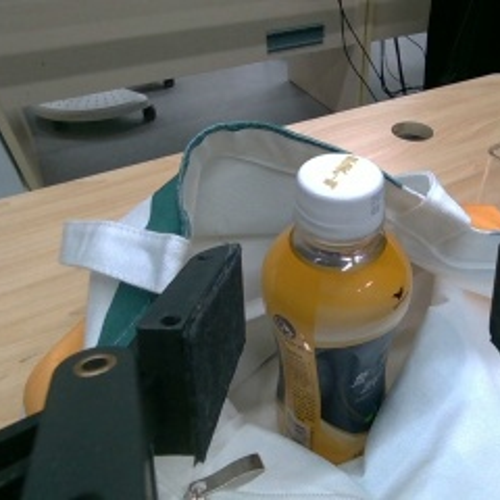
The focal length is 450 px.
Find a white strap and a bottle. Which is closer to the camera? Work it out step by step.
White strap: at (126, 253), depth ≈ 18.7 cm
Bottle: at (338, 276), depth ≈ 15.6 cm
Depths: 15.6 < 18.7
Closer to the camera: bottle
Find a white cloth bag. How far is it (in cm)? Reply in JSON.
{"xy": [463, 442], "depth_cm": 21.1}
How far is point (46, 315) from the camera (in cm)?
31.2
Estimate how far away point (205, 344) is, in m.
0.08
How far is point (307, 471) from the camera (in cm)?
19.1
